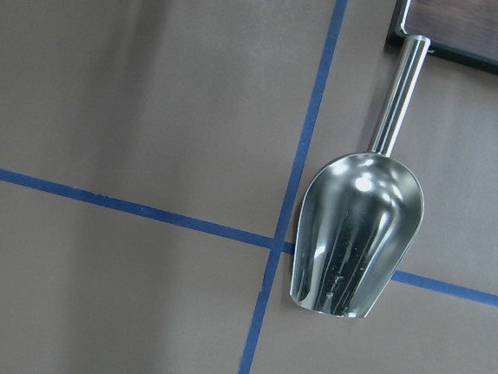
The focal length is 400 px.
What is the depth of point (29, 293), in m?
0.359
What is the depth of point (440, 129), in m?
0.365
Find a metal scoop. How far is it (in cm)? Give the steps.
Pixel: (362, 208)
Edge pixels: (337, 159), (423, 201)
Span in the image = sqrt((423 - 337)^2 + (201 - 159)^2) = 96 px
Actual span: about 7.7 cm
Depth = focal length * actual span / span in the image = 400 * 7.7 / 96 = 32.1 cm
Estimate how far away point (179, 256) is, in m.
0.362
